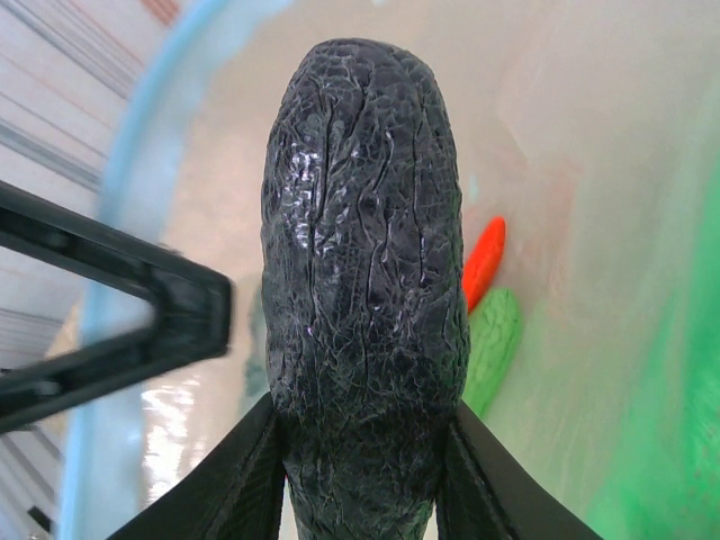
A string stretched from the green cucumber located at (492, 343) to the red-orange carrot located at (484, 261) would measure 60 millimeters.
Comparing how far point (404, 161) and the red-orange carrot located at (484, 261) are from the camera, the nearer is point (404, 161).
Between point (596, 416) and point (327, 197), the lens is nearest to point (327, 197).
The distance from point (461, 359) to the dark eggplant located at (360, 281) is 26 millimeters.
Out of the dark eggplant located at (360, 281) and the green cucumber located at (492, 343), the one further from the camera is the green cucumber.
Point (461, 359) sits 86 millimeters from the camera.
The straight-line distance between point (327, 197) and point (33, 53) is 534 millimeters.
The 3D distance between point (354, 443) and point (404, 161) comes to 53 millimeters.
